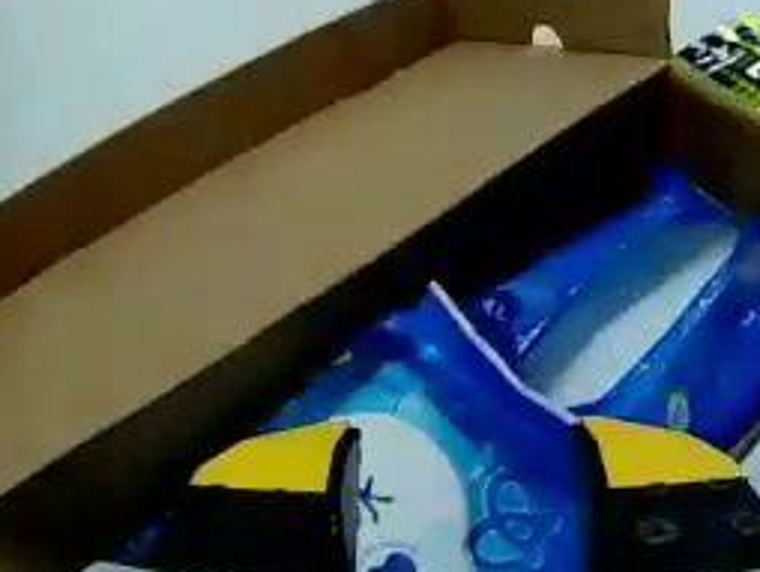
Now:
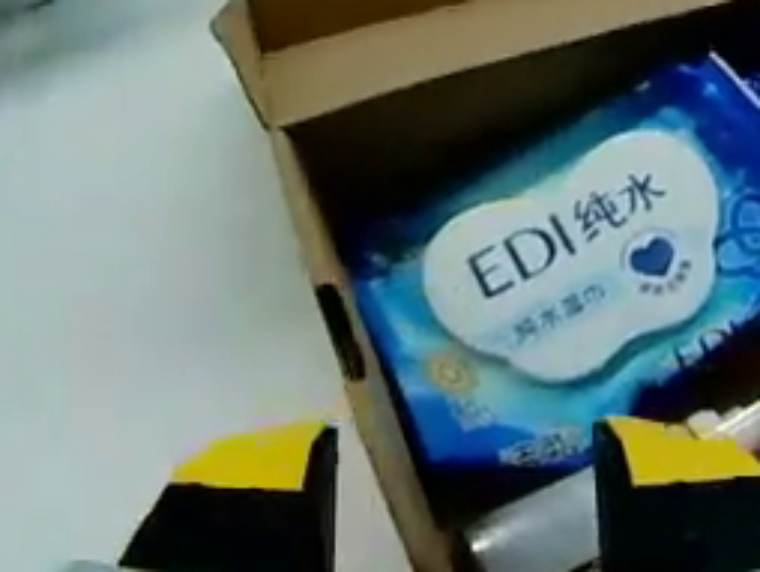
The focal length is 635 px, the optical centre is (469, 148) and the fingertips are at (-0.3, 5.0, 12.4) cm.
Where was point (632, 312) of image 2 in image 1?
out of view
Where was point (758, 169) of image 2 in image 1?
[508, 444]
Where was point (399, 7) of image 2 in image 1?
[122, 210]
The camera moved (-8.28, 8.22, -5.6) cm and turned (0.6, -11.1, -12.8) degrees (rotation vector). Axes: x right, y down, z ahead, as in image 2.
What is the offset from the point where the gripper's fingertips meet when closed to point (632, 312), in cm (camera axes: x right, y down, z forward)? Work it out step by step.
Match in image 1: out of view, so can't triangulate
Depth ≈ 20.4 cm
Right of the camera ≈ 5.5 cm
Down from the camera ≈ 5.5 cm
Offset = (right, down, depth) - fingertips = (5.5, 5.5, 20.4) - (-0.3, 5.0, 12.4) = (5.8, 0.5, 8.0) cm
Between the fingers? no
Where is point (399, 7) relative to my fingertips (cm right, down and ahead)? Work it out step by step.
Match in image 1: (122, 210)
Lens distortion: too large to triangulate
Depth ≈ 34.8 cm
Right of the camera ≈ -3.9 cm
Down from the camera ≈ -7.9 cm
Offset = (right, down, depth) - fingertips = (-3.9, -7.9, 34.8) - (-0.3, 5.0, 12.4) = (-3.6, -12.9, 22.4) cm
Between the fingers? no
